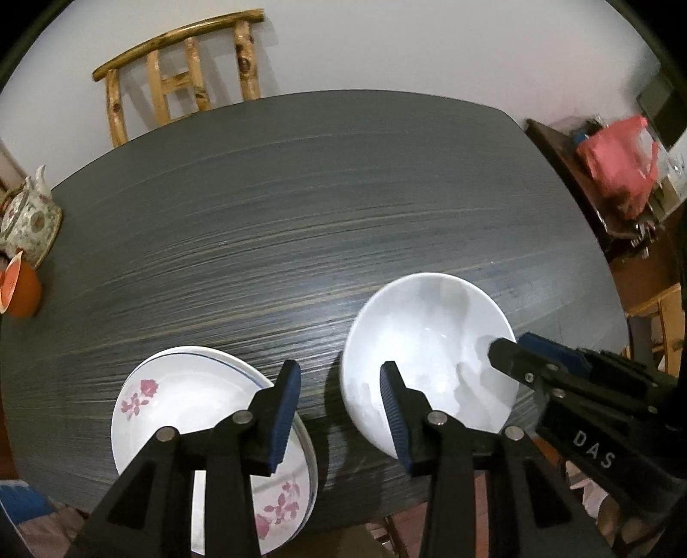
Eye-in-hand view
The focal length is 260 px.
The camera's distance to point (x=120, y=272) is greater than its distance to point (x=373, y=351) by 6.9 cm.
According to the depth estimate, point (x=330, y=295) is 21.1 cm from the camera.
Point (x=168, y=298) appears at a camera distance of 20.1 cm.
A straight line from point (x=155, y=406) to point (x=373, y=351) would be 16.7 cm long.
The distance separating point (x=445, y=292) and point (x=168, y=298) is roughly 22.4 cm.
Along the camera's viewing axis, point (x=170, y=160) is 26.3 cm out.
